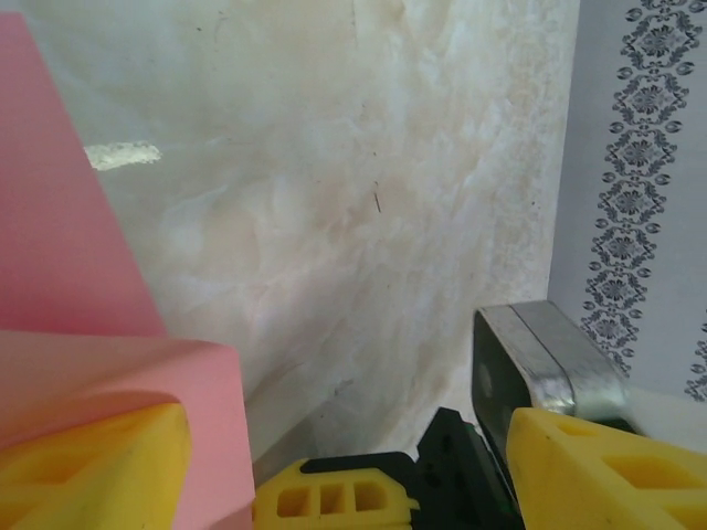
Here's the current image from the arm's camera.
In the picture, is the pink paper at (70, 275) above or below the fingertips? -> The pink paper at (70, 275) appears above the fingertips in the picture.
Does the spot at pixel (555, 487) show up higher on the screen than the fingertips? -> No.
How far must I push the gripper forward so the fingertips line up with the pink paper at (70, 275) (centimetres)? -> 0.9 cm more.
